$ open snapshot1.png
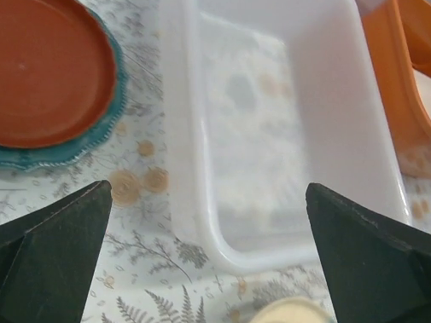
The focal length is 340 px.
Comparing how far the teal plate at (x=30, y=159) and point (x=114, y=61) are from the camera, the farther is point (x=114, y=61).
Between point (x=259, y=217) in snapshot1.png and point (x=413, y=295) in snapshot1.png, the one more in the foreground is point (x=413, y=295) in snapshot1.png.
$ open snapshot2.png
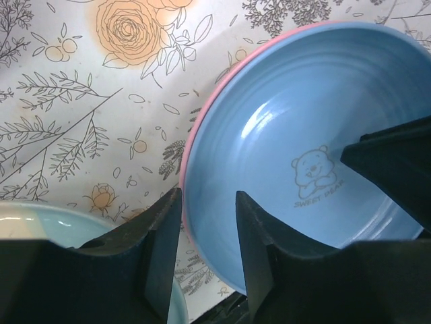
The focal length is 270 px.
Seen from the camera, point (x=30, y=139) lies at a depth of 17.0 centimetres.
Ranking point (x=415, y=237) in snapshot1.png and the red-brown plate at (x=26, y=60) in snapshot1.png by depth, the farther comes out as the red-brown plate at (x=26, y=60) in snapshot1.png.
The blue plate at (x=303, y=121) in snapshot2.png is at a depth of 18.3 centimetres.
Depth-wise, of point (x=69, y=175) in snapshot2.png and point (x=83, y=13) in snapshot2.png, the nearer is point (x=83, y=13) in snapshot2.png.
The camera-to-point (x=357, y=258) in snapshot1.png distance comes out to 10.1 centimetres.
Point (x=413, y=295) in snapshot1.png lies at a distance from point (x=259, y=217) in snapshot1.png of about 38.0 centimetres.
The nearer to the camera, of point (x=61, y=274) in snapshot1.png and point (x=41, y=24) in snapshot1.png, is point (x=61, y=274) in snapshot1.png.
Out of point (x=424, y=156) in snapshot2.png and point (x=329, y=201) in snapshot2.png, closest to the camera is point (x=424, y=156) in snapshot2.png.
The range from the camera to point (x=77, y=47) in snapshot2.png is 16.2 centimetres.
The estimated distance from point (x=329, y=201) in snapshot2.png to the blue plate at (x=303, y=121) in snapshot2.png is 7.1 centimetres.
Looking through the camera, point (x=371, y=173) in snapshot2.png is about 16.3 centimetres away.
